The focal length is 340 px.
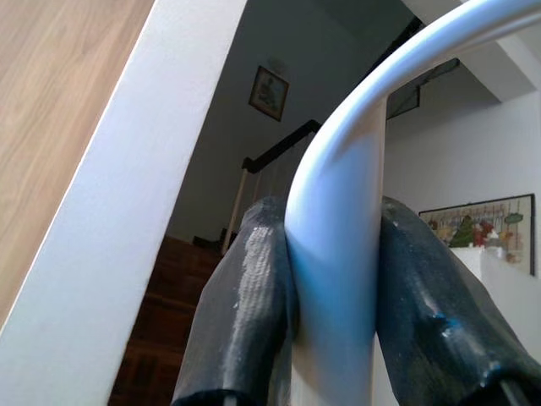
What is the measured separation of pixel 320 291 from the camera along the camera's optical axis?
0.231 feet

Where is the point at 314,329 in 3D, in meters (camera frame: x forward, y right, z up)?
(0.073, 0.009, -0.028)

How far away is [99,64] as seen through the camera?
49.8cm

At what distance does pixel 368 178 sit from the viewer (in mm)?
66

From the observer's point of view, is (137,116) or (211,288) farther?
(137,116)

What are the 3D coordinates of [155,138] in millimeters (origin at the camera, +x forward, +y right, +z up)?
(439, -146, 75)

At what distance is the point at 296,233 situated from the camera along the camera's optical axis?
69 mm

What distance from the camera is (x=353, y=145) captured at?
64 mm

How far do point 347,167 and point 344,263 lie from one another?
0.065 feet

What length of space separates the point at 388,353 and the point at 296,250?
28 mm

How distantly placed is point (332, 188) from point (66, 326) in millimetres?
466

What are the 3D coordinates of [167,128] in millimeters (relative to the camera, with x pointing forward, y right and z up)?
(444, -133, 89)

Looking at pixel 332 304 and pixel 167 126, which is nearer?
pixel 332 304

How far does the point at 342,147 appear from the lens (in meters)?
0.064

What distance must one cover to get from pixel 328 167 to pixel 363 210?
1.1 cm

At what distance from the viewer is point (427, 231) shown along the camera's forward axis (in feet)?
0.256

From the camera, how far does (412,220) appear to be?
78 millimetres

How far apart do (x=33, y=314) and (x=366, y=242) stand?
46.8 cm

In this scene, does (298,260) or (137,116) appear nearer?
(298,260)

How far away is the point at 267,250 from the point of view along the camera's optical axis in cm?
6.4

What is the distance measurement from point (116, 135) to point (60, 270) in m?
0.174
